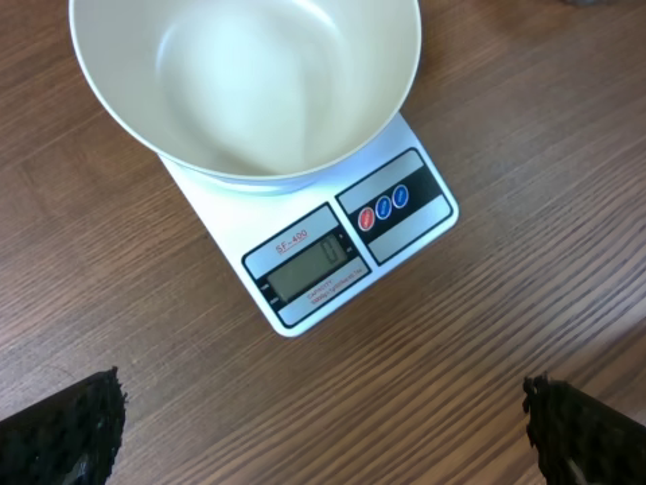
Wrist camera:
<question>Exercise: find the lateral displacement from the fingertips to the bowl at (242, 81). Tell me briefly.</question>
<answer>0.057 meters left, roughly.</answer>
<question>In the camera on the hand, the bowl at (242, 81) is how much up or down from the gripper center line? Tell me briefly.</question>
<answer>Around 0.044 meters up, I think.</answer>
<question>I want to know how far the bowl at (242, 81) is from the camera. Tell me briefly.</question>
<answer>Roughly 0.269 meters.</answer>
